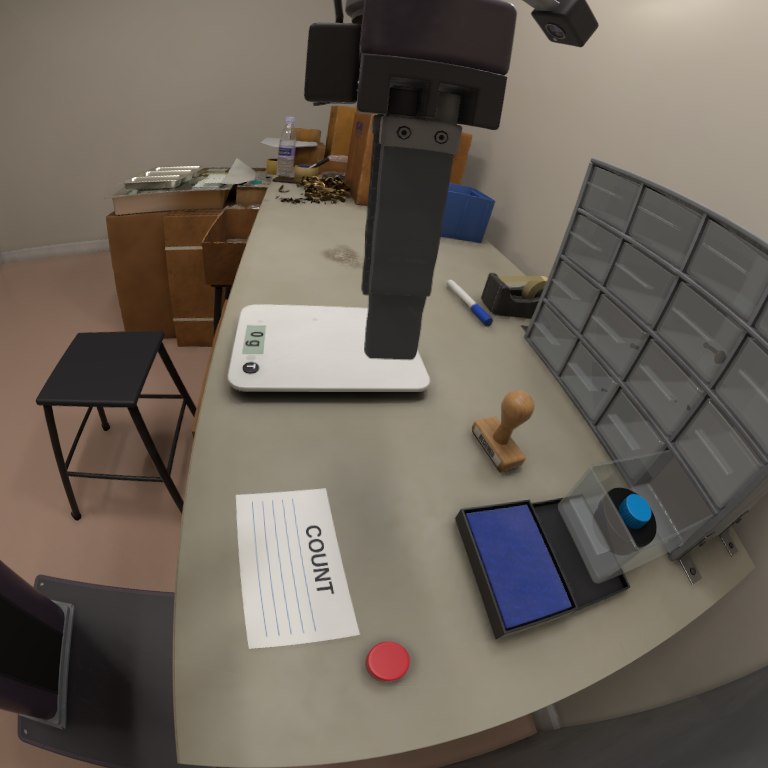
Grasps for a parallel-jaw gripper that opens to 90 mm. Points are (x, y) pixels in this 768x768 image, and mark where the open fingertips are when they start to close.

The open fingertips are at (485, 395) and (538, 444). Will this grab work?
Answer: Yes

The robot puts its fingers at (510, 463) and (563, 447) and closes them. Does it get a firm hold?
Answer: No

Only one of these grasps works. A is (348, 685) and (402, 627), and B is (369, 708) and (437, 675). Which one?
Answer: A

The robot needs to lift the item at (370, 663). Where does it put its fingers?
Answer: [[361, 637], [411, 689]]

